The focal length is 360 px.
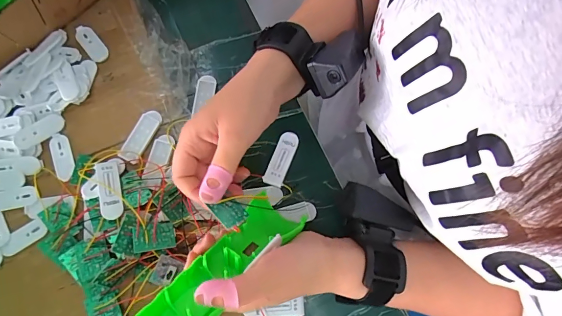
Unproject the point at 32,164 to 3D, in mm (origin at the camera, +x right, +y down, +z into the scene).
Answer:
(-253, 6, 367)

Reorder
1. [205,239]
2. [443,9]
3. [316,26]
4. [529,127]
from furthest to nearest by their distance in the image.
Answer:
[316,26] > [205,239] > [443,9] > [529,127]

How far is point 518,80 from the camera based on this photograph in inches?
7.76

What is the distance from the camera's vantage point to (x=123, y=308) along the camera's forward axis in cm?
33.2

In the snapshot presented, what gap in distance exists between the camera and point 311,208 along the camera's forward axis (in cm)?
36.7

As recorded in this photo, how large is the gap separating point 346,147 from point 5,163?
36.6cm

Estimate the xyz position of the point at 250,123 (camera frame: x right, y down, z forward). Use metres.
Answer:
(-0.024, -0.027, 0.281)

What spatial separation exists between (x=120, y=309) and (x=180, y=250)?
7.5 cm

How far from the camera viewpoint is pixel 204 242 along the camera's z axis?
284 mm

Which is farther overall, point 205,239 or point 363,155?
point 363,155

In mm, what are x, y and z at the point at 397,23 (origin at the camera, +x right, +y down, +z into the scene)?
(86, -100, 267)

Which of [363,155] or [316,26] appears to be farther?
[363,155]

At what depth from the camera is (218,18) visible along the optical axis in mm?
421

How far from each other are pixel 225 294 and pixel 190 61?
26.8 centimetres

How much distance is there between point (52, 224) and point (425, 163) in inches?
13.47

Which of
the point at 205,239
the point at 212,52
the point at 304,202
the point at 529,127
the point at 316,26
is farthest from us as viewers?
the point at 212,52

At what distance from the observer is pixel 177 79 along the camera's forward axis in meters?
0.398

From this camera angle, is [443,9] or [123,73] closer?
[443,9]

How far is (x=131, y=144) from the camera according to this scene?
37.2 cm

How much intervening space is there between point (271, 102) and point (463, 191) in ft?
0.506

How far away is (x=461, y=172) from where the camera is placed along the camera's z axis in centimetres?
22.9

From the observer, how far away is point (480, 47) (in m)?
0.218

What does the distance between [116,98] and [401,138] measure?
294 millimetres
